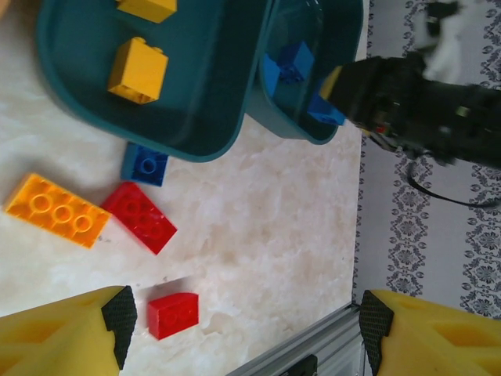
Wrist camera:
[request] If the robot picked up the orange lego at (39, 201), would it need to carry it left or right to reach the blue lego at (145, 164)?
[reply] right
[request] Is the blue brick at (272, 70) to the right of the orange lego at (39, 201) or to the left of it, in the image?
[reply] right
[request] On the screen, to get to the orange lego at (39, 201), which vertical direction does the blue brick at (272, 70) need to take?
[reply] down
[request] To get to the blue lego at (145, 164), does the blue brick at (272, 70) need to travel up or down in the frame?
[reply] down
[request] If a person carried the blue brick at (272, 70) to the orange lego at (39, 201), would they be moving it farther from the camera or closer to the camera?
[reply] closer
